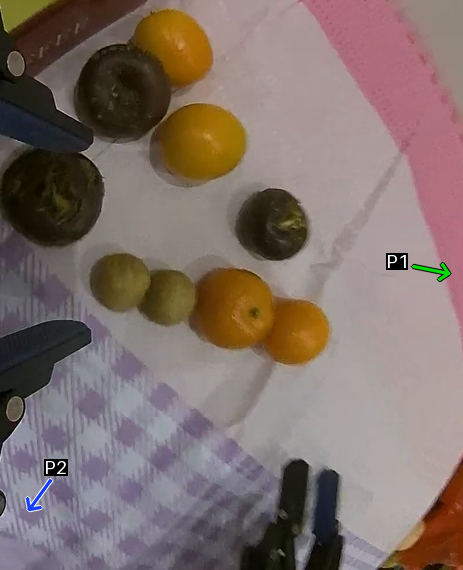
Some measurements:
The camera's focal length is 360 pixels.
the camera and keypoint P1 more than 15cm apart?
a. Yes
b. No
a. Yes
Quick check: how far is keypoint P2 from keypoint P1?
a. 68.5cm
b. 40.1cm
b. 40.1cm
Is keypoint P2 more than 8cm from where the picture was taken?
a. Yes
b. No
a. Yes
